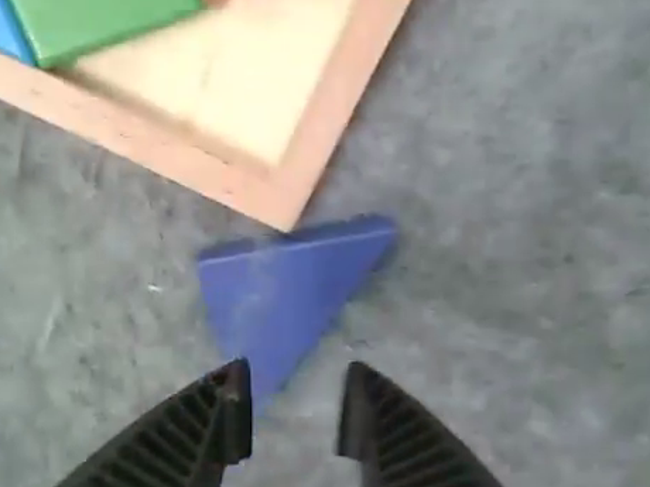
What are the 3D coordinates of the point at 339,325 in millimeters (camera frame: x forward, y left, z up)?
(165, -4, -21)

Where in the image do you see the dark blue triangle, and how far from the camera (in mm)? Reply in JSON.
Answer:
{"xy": [286, 288], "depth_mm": 153}

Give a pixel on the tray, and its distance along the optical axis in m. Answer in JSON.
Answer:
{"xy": [345, 103], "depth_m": 0.138}

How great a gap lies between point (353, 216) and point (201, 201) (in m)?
0.037

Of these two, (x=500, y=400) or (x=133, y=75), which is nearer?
(x=133, y=75)

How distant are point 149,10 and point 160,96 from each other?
0.017 m

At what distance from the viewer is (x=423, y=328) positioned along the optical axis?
167 mm

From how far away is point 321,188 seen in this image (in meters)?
0.153

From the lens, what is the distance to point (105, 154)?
0.146 m

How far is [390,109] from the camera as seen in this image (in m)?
0.148

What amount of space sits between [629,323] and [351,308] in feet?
0.233

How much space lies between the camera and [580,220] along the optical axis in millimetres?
159

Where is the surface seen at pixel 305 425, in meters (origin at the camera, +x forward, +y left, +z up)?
(0.174, 0.005, -0.050)

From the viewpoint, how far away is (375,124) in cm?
14.9

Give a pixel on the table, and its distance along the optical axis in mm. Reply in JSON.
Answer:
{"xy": [572, 223], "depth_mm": 159}

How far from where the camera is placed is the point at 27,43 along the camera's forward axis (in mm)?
130

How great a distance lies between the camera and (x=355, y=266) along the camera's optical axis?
0.153m

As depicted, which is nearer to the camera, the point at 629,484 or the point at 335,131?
the point at 335,131

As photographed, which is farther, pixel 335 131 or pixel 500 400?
pixel 500 400

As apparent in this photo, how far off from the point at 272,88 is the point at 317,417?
8.8 cm
